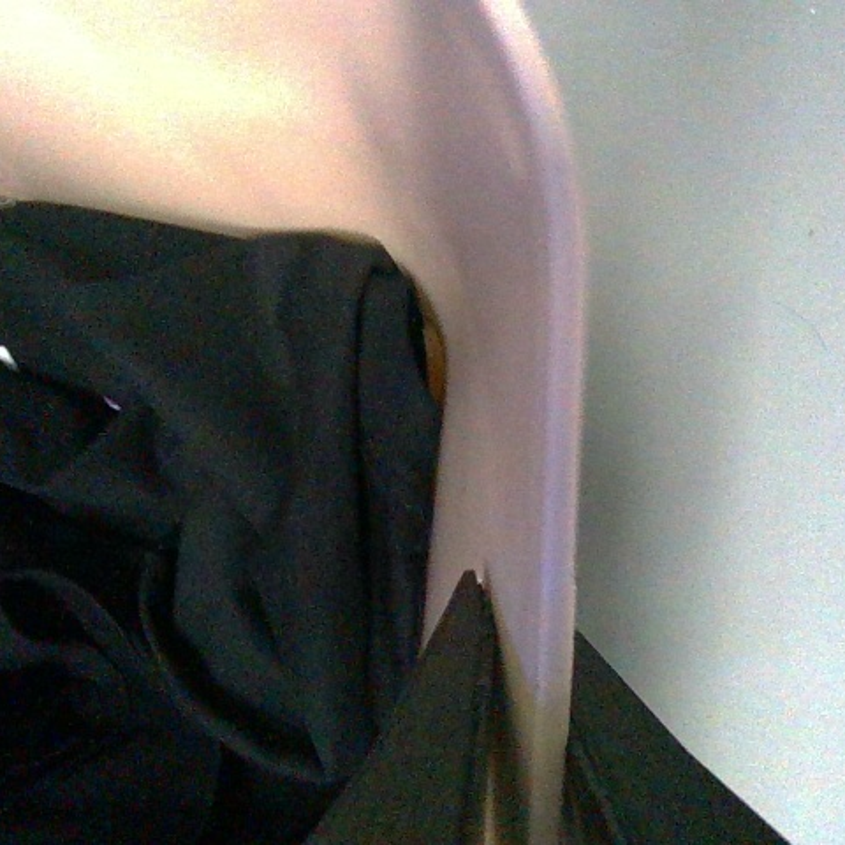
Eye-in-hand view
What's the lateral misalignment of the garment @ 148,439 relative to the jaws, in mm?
left by 92mm
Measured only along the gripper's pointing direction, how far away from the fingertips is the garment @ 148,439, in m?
0.108m
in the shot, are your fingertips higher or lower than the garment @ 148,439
lower
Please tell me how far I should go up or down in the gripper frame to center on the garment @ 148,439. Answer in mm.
down by 40mm
